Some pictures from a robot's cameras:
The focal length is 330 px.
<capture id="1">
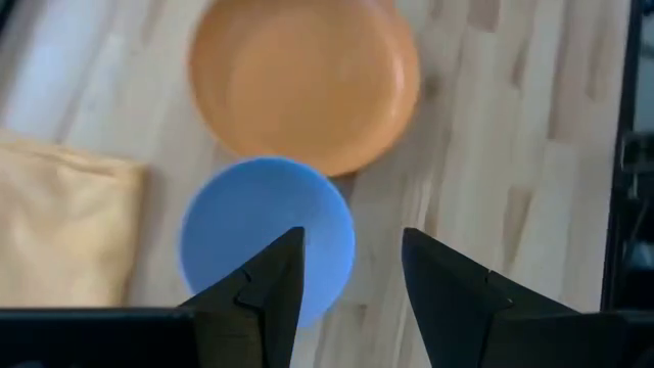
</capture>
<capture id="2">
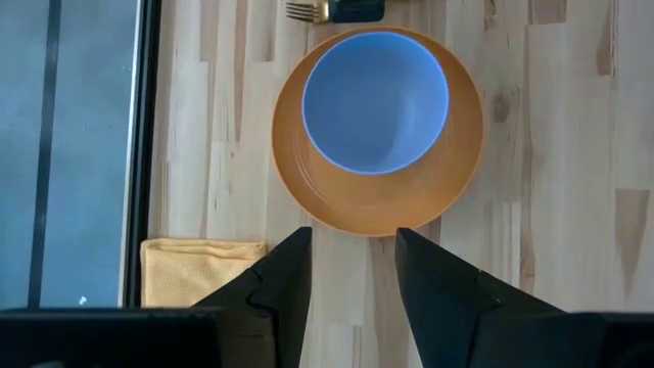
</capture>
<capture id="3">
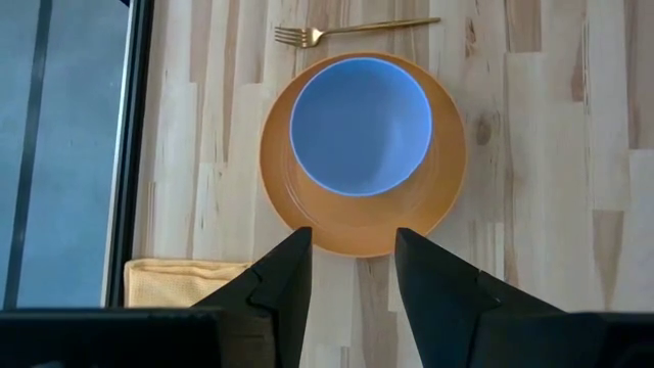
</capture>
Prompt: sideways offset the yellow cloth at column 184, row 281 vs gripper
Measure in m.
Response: 0.202 to the left

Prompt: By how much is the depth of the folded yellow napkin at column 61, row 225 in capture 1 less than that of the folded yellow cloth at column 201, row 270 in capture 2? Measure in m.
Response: 0.122

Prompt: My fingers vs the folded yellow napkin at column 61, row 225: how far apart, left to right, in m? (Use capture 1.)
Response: 0.269 to the left

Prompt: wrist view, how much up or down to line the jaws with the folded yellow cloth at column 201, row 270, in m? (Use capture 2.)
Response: 0.198 down

